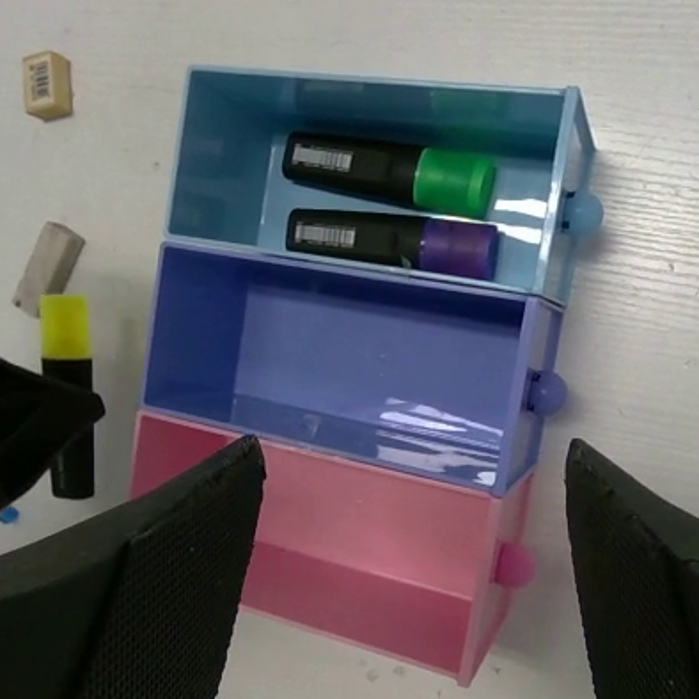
Operator: sideways move needed to align with the purple-capped highlighter at (455, 249)?
Robot: 0.011 m right
Operator: Work out how far left or right the green cap at (451, 180) is from the claw.
Robot: 0.009 m right
Operator: how far in front of the tool tip is the green cap at (451, 180), along the approach
(A) 0.182 m
(B) 0.088 m
(C) 0.043 m
(D) 0.377 m
Robot: A
Operator: Tell me how much farther the gripper must advance to line up with the purple-capped highlighter at (455, 249).
(A) 0.263 m
(B) 0.096 m
(C) 0.058 m
(D) 0.159 m
Robot: D
